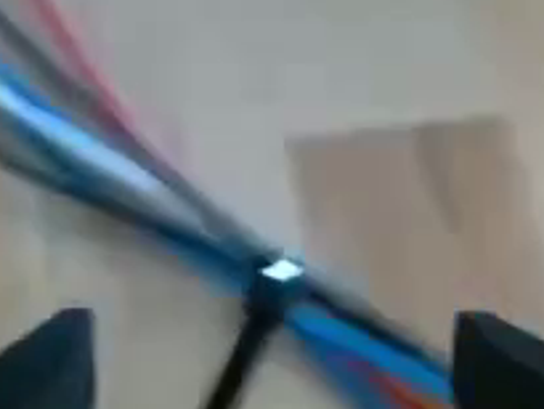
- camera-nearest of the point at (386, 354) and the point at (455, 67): the point at (386, 354)
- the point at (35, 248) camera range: 13.2 centimetres
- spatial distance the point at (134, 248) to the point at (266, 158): 2.8 centimetres
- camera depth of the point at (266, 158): 14.8 centimetres
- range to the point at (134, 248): 13.6 centimetres
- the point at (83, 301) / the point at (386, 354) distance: 4.9 centimetres
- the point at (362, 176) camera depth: 15.1 centimetres
